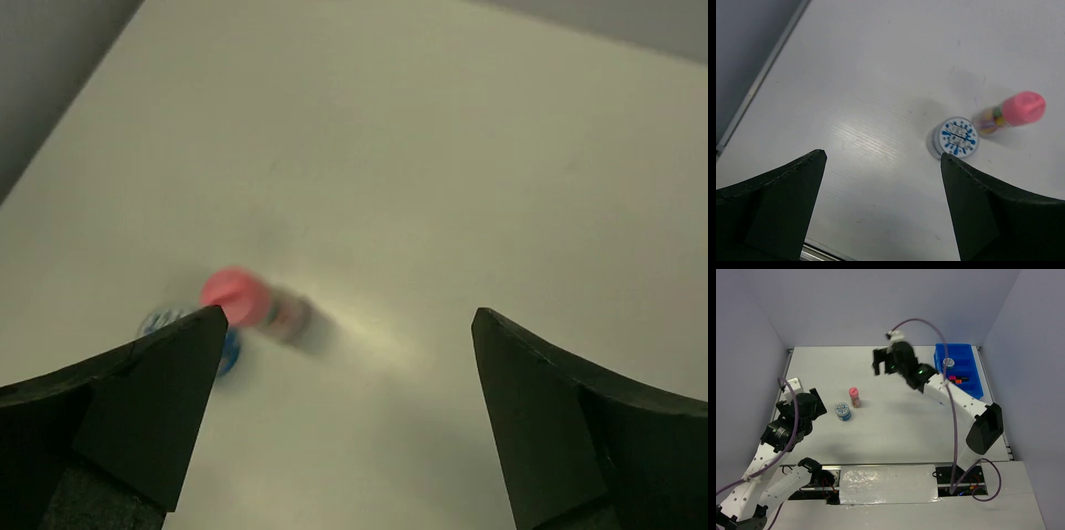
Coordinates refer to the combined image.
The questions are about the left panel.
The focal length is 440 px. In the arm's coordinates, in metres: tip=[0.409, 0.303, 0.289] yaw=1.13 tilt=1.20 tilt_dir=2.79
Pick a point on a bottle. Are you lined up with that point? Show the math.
Bottle: at (251, 300)
Going straight down, the gripper lands at: (418, 374)
Gap right in the picture ~ -0.115 m
Gap up in the picture ~ 0.046 m
Picture right, in the arm's axes = (cos(yaw), sin(yaw)) = (cos(1.13), sin(1.13)) = (0.427, 0.904)
Picture up, in the arm's axes = (-sin(yaw), cos(yaw)) = (-0.904, 0.427)
Move = gap right * picture right + gap up * picture up = -0.115 * (0.427, 0.904) + 0.046 * (-0.904, 0.427) = (-0.091, -0.084) m
Target = tip + move = (0.409, 0.303) + (-0.091, -0.084) = (0.318, 0.219) m
Length of the move = sqrt((-0.091)**2 + (-0.084)**2) = 0.124 m
Lined up (within 0.02 m)? 0.124 >= 0.02, so no
